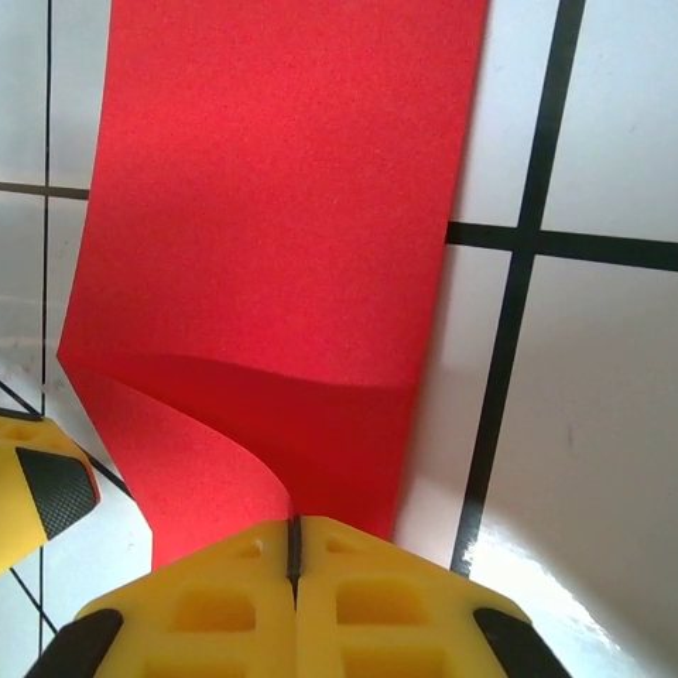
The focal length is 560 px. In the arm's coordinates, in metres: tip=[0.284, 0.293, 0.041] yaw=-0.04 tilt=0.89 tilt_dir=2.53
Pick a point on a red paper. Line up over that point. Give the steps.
Red paper: pixel (281, 137)
Where the gripper would land: (398, 509)
Gap right in the image ≈ -0.027 m
Gap up in the image ≈ 0.081 m
Image right, in the arm's axes = (cos(yaw), sin(yaw)) = (cos(-0.04), sin(-0.04)) = (0.999, -0.040)
Image up, in the arm's axes = (-sin(yaw), cos(yaw)) = (0.040, 0.999)
Move = gap right × image right + gap up × image up = -0.027 × (0.999, -0.040) + 0.081 × (0.040, 0.999) = (-0.024, 0.082) m
Target = tip + move = (0.284, 0.293) + (-0.024, 0.082) = (0.260, 0.375) m
Length of the move = √((-0.024)² + 0.082²) = 0.085 m
Lined up before moving (within 0.02 m)? 0.085 ≥ 0.02, so no
